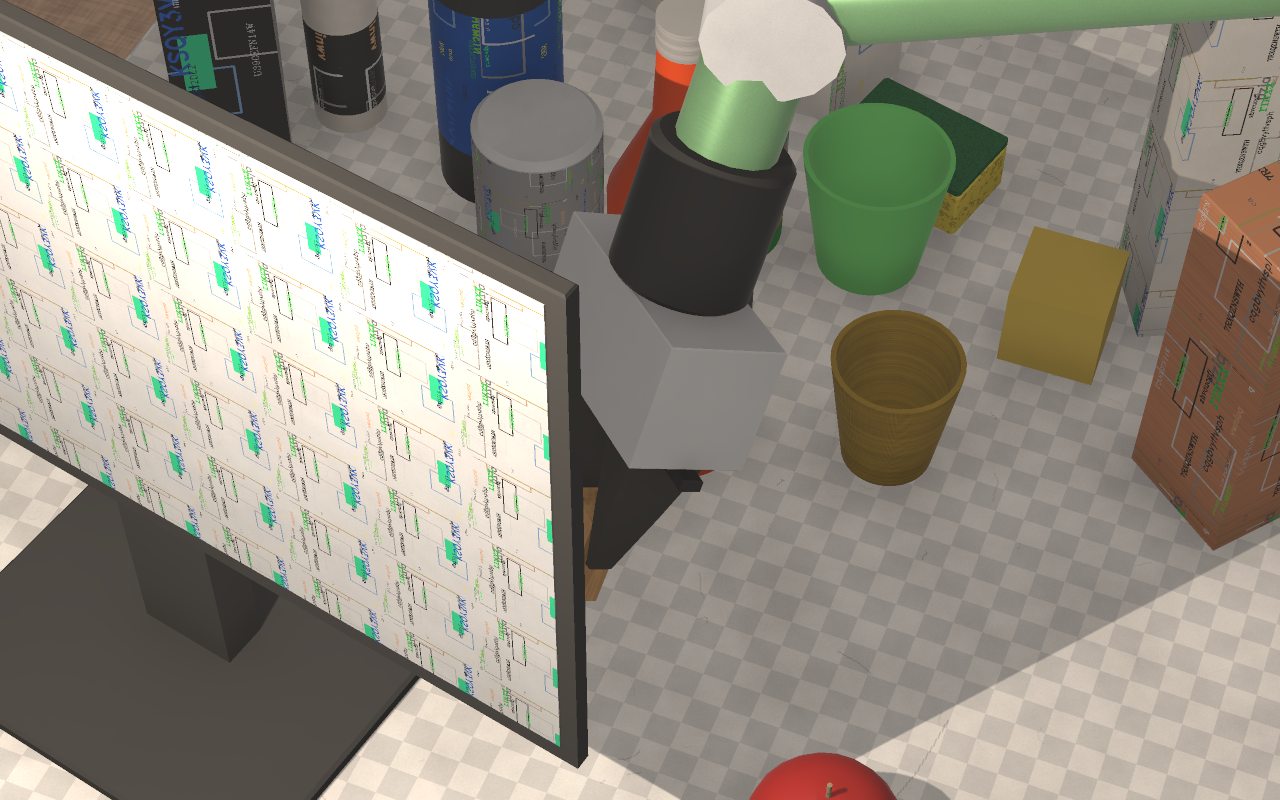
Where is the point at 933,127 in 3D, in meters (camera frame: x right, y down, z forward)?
(0.167, -0.155, 1.362)

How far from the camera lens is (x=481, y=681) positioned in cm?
104.1

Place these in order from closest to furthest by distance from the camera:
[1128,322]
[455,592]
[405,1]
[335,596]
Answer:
1. [455,592]
2. [335,596]
3. [1128,322]
4. [405,1]

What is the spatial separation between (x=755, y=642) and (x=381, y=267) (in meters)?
0.444

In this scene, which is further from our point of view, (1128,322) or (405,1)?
(405,1)

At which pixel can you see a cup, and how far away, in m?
(894,378), 1.313 m

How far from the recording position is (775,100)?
983mm

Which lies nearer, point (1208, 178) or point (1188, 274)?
point (1188, 274)

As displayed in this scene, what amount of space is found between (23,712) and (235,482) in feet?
0.764

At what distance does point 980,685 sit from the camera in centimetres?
122.3

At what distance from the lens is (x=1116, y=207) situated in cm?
143.9

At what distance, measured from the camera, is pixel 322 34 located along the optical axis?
4.641 feet

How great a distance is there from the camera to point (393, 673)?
121.4 centimetres

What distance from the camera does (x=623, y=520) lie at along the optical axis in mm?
1074

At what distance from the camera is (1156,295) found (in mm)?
1346

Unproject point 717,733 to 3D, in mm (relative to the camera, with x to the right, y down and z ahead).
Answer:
(39, 168, 1204)

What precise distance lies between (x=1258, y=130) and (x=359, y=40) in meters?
0.524

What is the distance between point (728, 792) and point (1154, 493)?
0.988ft
